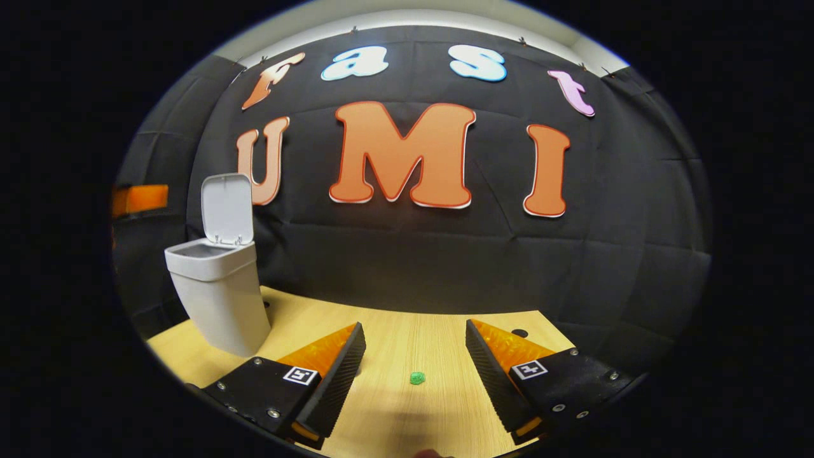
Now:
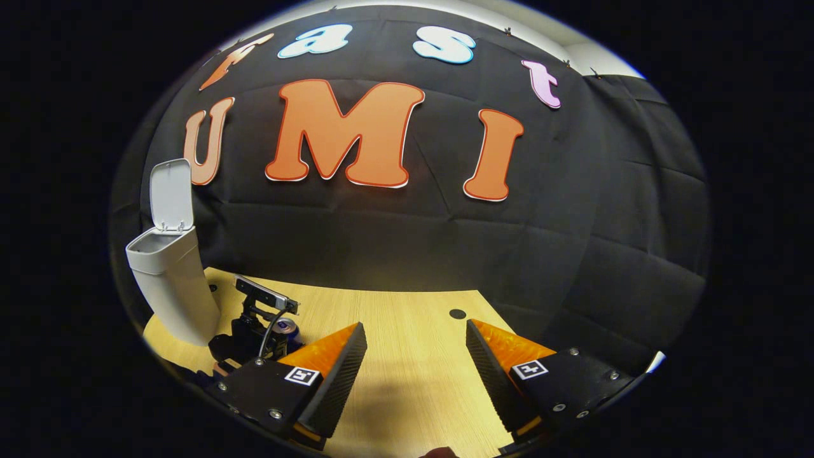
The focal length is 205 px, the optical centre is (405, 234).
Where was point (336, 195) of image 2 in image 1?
[400, 216]
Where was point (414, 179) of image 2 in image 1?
[476, 198]
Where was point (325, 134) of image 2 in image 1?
[388, 156]
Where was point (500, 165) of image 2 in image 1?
[555, 180]
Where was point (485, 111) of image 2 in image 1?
[532, 126]
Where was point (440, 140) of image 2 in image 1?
[496, 159]
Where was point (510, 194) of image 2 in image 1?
[567, 208]
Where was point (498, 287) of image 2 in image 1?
[560, 305]
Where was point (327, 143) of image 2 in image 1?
[390, 165]
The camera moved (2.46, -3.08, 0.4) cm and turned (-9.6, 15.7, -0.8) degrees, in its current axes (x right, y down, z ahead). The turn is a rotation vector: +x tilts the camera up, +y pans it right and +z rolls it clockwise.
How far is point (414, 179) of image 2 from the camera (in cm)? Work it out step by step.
In image 1: (476, 198)
Lens distortion: too large to triangulate
Depth by eye ≈ 51.0 cm
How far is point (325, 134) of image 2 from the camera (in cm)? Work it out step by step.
In image 1: (388, 156)
Lens distortion: too large to triangulate
Depth by eye ≈ 40.8 cm
